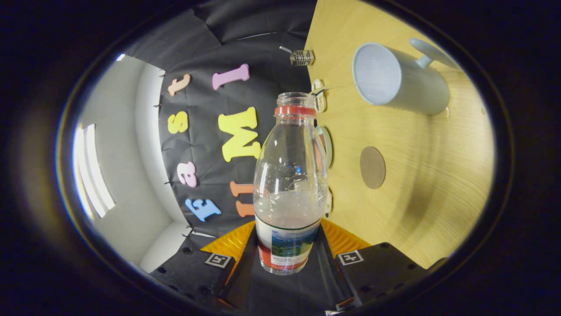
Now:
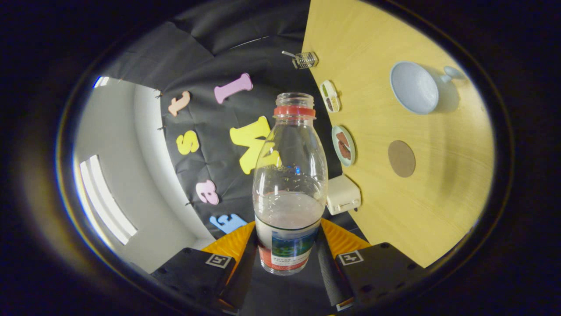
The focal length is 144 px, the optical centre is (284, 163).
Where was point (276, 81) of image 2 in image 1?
[272, 75]
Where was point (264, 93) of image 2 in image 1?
[258, 85]
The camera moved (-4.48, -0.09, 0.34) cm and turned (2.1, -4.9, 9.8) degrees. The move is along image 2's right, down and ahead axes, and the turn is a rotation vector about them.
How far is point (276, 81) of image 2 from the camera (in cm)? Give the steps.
Same point in image 1: (272, 75)
Lens distortion: too large to triangulate
Estimated depth ≈ 70.1 cm
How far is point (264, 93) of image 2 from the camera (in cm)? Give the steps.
Same point in image 1: (258, 85)
Lens distortion: too large to triangulate
Estimated depth ≈ 72.6 cm
